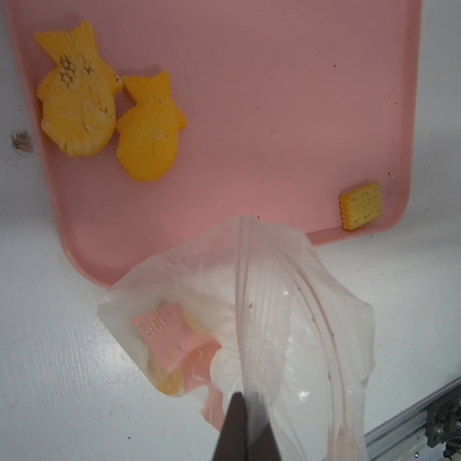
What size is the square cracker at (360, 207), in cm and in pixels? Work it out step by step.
Real span ≈ 3.7 cm
Opposite edges: (357, 185), (364, 225)
Span in pixels = √((364 − 357)² + (225 − 185)²) = 41 px
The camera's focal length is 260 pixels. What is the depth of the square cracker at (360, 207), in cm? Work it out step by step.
Depth = focal length × real span / span in pixels = 260 × 3.7 / 41 = 23.5 cm
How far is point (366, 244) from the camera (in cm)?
28.1
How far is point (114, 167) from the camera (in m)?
0.165
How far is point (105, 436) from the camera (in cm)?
19.6
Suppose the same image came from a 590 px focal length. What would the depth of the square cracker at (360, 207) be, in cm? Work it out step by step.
Depth = focal length × real span / span in pixels = 590 × 3.7 / 41 = 53.2 cm
